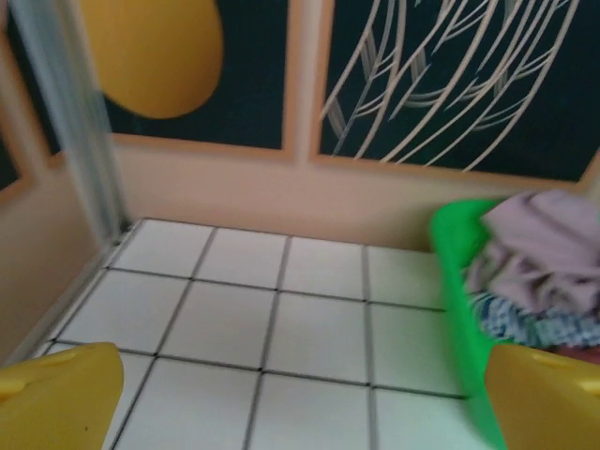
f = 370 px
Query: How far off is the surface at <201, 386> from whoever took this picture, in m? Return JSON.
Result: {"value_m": 0.323}
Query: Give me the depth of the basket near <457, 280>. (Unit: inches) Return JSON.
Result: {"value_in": 12.2}
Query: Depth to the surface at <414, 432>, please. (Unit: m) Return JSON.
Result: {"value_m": 0.303}
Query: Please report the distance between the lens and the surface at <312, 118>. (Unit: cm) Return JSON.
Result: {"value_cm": 41.8}
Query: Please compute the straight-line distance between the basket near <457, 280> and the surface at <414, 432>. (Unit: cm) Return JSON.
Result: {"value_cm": 13.0}
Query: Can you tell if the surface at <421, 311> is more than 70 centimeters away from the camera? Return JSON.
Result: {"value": false}
